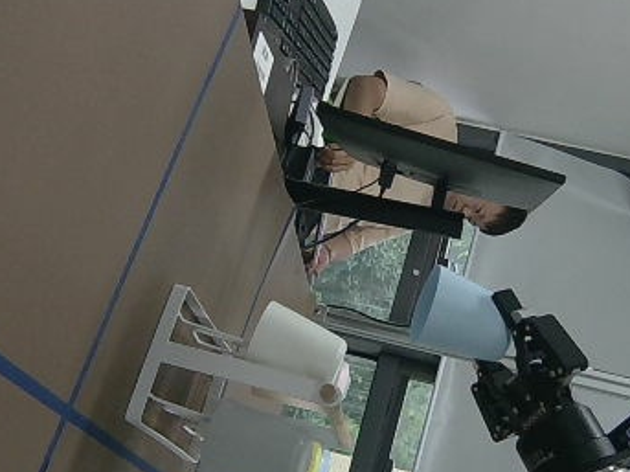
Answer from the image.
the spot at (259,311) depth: 45 inches
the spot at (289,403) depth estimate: 31 inches
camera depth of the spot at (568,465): 28 inches
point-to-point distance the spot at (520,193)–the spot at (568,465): 20 inches
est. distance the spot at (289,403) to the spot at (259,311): 14 inches
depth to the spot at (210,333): 33 inches
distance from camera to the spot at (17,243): 21 inches
